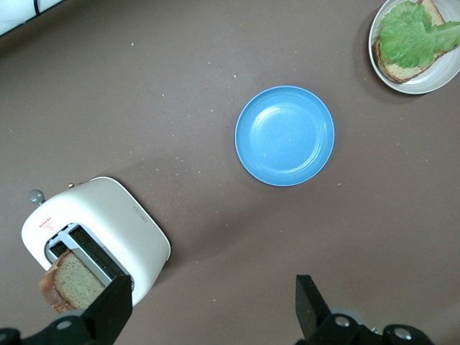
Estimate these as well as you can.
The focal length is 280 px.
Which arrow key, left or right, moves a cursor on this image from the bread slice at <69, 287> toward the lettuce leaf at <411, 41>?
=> right
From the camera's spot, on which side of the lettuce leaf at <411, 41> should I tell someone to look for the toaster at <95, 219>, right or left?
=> left
